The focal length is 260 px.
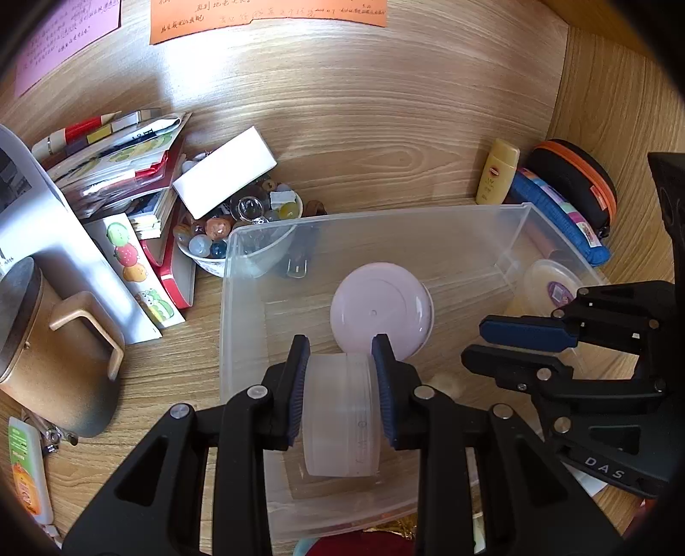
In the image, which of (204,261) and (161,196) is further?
(204,261)

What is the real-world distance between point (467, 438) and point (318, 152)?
10.08 inches

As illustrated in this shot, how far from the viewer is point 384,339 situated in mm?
112

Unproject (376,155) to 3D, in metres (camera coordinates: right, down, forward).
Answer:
(0.037, -0.131, 0.263)

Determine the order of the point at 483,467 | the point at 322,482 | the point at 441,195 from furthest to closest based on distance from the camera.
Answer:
the point at 441,195 > the point at 322,482 > the point at 483,467

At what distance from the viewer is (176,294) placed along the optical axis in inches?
6.55

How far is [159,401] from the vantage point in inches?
5.49

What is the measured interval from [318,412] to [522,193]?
34.7cm

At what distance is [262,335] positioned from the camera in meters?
0.181

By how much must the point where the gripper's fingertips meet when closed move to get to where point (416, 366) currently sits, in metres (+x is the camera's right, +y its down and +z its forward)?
(0.053, 0.029, 0.043)

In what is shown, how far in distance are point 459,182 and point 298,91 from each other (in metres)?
0.245

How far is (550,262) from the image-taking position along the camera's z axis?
149 mm

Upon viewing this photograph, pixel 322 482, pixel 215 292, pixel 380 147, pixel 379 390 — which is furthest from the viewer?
pixel 380 147

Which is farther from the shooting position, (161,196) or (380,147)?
(380,147)

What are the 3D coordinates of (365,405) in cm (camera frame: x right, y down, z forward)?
(0.9, 4.9, 9.1)

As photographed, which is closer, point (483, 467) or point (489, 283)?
point (483, 467)

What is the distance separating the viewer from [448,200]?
331mm

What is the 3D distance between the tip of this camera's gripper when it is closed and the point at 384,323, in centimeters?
2.8

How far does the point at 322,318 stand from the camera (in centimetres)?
19.8

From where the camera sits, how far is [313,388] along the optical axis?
0.321ft

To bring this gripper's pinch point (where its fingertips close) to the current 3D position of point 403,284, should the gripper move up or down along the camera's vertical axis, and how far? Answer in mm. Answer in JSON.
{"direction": "up", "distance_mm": 30}

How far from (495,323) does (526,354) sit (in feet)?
0.104

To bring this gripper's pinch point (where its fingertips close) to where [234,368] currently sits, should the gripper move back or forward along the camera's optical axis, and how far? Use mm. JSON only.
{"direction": "back", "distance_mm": 34}

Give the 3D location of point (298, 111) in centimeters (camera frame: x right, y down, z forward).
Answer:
(-4.0, -15.1, 20.5)

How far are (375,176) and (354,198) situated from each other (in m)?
0.035

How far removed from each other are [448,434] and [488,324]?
9.2 centimetres

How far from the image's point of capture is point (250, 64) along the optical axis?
157 mm
